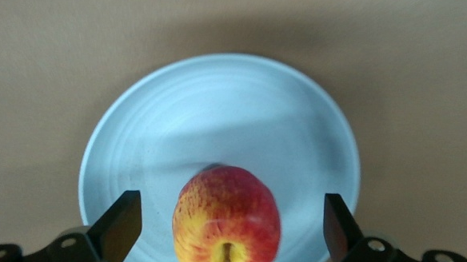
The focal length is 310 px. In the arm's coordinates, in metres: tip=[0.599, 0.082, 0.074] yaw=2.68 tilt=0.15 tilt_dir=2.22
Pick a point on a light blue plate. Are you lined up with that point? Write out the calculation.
Light blue plate: pixel (245, 111)
Going straight down, the gripper lands at: (228, 179)
Offset right in the picture ≈ 0.016 m
Offset up in the picture ≈ 0.038 m
Picture right, in the arm's axes = (cos(yaw), sin(yaw)) = (cos(2.68), sin(2.68)) = (-0.895, 0.445)
Picture up, in the arm's axes = (-sin(yaw), cos(yaw)) = (-0.445, -0.895)
Move = offset right × picture right + offset up × picture up = 0.016 × (-0.895, 0.445) + 0.038 × (-0.445, -0.895) = (-0.031, -0.027) m
Target = tip + move = (0.599, 0.082) + (-0.031, -0.027) = (0.568, 0.055) m
Distance to move = √((-0.031)² + (-0.027)²) = 0.041 m
Lined up (within 0.02 m)? 0.041 ≥ 0.02, so no
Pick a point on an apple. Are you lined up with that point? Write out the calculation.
Apple: pixel (226, 220)
Going straight down, the gripper lands at: (228, 179)
Offset right in the picture ≈ -0.003 m
Offset up in the picture ≈ -0.016 m
Picture right, in the arm's axes = (cos(yaw), sin(yaw)) = (cos(2.68), sin(2.68)) = (-0.895, 0.445)
Picture up, in the arm's axes = (-sin(yaw), cos(yaw)) = (-0.445, -0.895)
Move = offset right × picture right + offset up × picture up = -0.003 × (-0.895, 0.445) + (-0.016) × (-0.445, -0.895) = (0.010, 0.013) m
Target = tip + move = (0.599, 0.082) + (0.010, 0.013) = (0.609, 0.095) m
Distance to move = √(0.010² + 0.013²) = 0.016 m
Lined up (within 0.02 m)? 0.016 < 0.02, so yes
